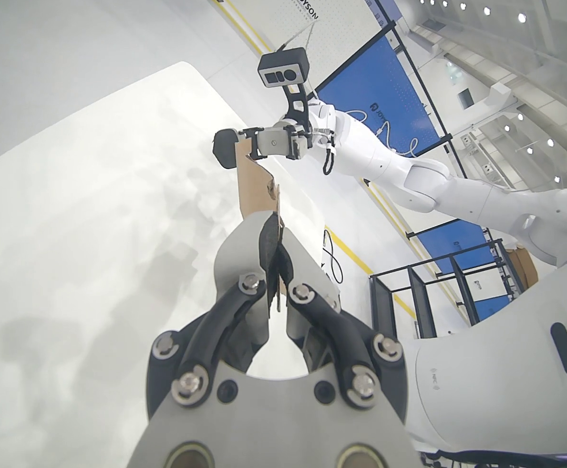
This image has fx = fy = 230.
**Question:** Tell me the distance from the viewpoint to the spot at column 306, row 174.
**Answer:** ~85.5 in

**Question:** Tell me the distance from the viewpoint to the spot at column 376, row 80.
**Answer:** ~95.8 in

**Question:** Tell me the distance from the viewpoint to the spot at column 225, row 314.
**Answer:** ~3.0 in

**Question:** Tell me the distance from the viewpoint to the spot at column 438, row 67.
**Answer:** ~161.7 in

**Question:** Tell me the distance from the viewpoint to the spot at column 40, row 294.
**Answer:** ~8.4 in

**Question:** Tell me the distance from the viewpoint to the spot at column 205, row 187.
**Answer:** ~17.1 in

